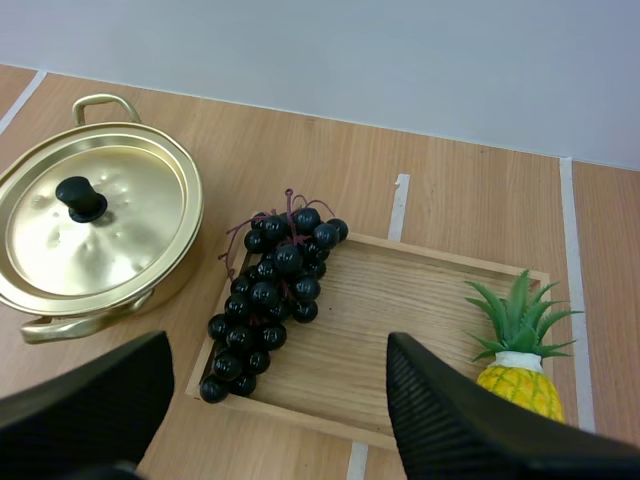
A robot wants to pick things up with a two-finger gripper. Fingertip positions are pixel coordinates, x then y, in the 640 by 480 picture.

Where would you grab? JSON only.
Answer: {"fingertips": [[47, 227], [127, 200]]}

